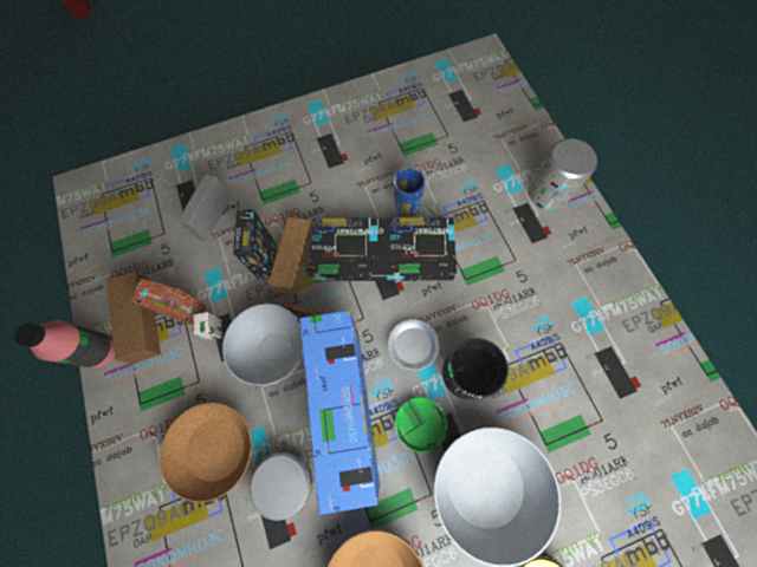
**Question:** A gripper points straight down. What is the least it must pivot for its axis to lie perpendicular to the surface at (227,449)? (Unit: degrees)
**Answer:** 0°

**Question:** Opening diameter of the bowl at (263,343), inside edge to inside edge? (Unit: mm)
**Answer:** 118 millimetres

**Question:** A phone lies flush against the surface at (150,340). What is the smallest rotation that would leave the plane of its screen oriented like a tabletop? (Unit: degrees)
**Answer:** 89°

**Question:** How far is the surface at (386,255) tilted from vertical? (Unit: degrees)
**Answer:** 90°

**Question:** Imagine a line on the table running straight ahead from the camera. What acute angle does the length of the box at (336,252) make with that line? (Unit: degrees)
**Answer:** 85°

